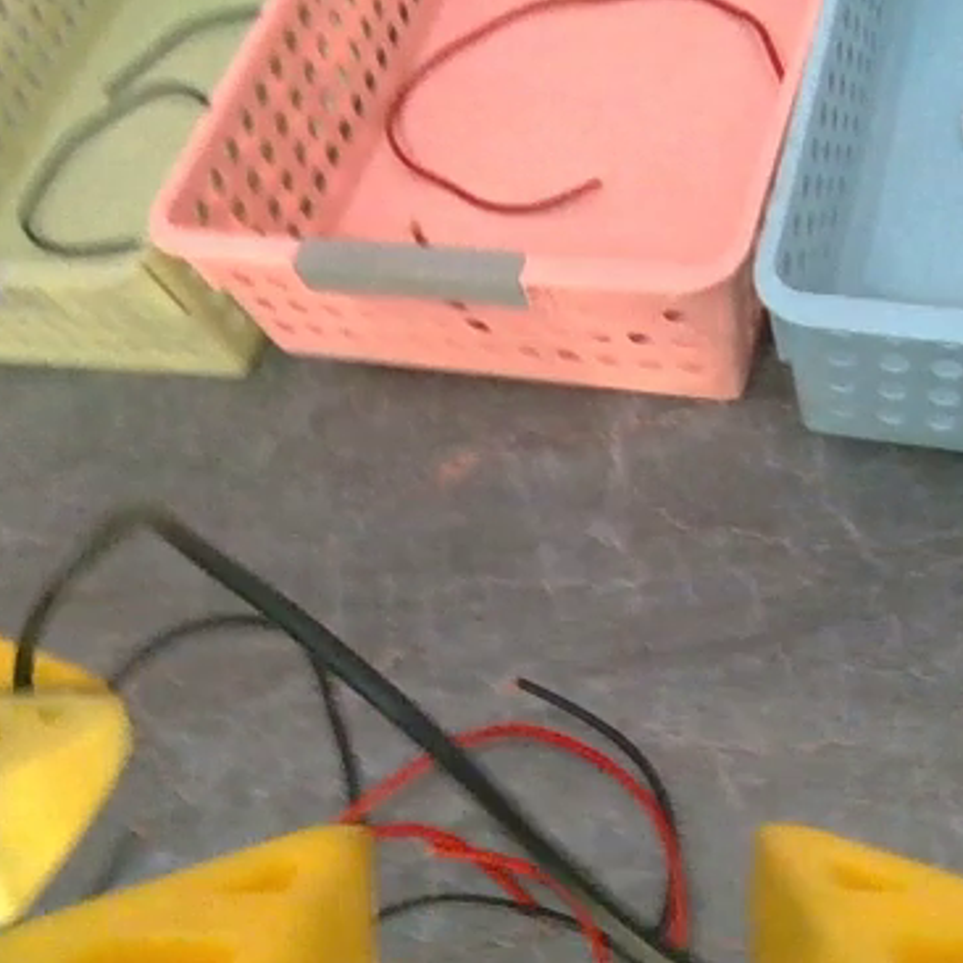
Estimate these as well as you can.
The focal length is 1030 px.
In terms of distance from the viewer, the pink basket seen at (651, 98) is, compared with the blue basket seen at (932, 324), farther.
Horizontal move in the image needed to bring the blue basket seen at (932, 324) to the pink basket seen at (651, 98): left.
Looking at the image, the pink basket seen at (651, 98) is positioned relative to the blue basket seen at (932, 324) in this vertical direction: up.
